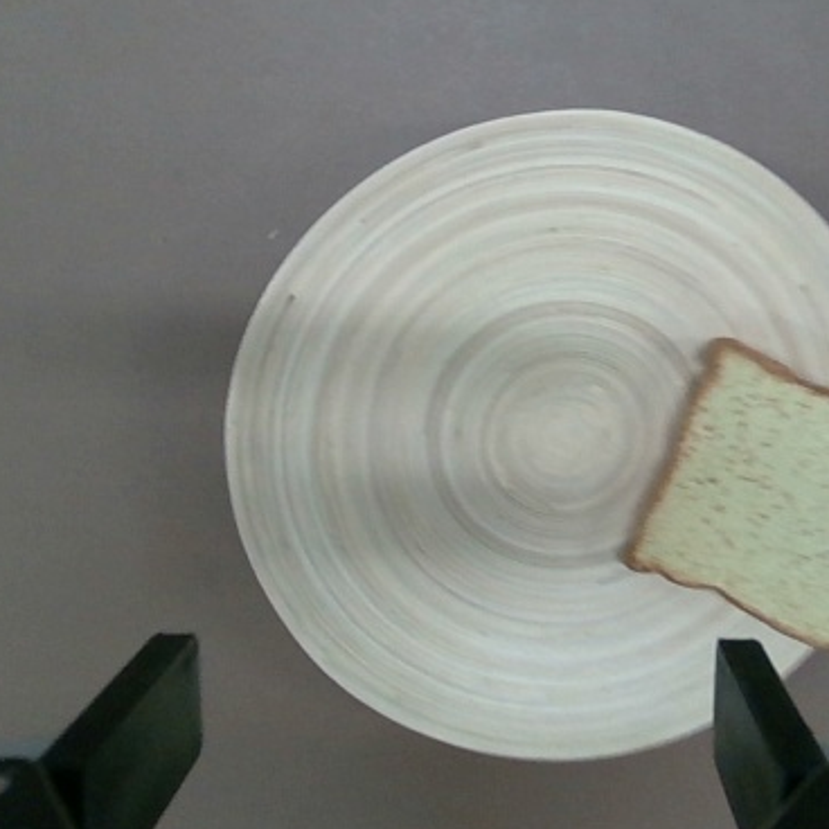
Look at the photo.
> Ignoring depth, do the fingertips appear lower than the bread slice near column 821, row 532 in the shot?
yes
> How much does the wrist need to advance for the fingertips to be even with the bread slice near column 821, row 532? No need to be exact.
22 cm
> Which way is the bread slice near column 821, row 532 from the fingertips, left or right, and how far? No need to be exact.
right: 15 cm
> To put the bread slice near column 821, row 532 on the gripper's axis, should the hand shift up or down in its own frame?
down
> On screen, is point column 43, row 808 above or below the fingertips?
below
